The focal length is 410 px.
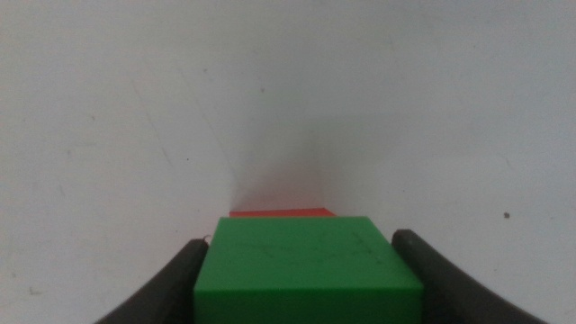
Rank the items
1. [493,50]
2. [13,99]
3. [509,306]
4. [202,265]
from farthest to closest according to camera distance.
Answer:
[493,50] → [13,99] → [202,265] → [509,306]

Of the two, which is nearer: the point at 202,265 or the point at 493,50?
the point at 202,265

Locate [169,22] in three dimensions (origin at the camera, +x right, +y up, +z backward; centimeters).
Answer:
(-5.9, 6.8, -19.6)

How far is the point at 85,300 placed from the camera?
19.5 cm

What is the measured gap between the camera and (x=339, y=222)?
0.158 meters

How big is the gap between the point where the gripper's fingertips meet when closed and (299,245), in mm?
6

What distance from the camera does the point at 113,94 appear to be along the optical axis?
19.4 centimetres

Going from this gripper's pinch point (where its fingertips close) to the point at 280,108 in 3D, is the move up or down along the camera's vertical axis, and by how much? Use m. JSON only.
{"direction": "up", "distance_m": 0.056}

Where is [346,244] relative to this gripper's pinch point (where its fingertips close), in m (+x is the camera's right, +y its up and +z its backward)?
(0.013, 0.003, -0.009)

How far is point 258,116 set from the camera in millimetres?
201

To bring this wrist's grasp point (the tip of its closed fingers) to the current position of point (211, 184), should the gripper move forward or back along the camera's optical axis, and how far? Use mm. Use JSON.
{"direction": "forward", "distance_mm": 81}

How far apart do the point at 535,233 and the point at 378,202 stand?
88 millimetres

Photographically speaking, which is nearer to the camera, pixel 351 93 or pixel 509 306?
pixel 509 306

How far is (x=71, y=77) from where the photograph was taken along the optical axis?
0.628ft

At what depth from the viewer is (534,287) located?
0.719ft

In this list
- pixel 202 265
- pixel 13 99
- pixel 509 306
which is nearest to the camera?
pixel 509 306

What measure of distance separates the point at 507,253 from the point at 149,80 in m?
0.203

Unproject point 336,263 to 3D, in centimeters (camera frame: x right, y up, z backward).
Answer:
(1.2, -2.7, -11.0)

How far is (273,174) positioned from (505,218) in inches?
4.93

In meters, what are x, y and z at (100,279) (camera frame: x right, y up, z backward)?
(-0.092, -0.055, -0.196)

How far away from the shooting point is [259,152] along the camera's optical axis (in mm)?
202

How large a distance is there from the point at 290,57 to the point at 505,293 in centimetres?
16.8

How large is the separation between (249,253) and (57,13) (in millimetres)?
156

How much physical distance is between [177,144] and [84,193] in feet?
0.161

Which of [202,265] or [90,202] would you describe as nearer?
[202,265]

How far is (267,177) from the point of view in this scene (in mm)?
203

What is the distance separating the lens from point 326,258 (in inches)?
4.46
